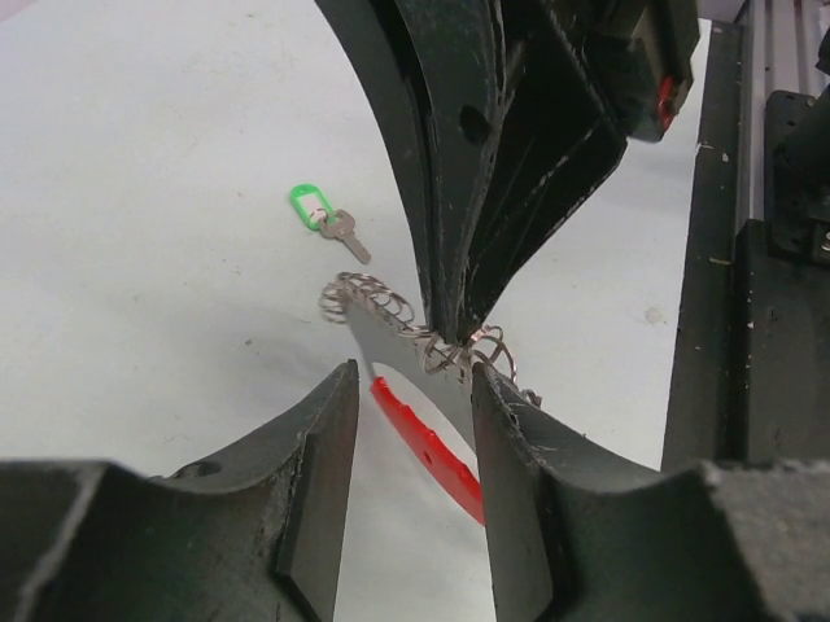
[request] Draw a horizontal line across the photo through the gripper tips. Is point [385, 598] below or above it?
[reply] Below.
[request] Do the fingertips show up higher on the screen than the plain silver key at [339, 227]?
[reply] No.
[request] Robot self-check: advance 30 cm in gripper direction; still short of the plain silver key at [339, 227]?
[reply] No.
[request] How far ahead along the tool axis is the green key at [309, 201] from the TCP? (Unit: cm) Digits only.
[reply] 22.2
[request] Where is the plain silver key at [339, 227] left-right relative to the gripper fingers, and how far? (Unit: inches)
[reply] 2.1 left
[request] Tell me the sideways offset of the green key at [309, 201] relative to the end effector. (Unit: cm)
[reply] 7.9 left
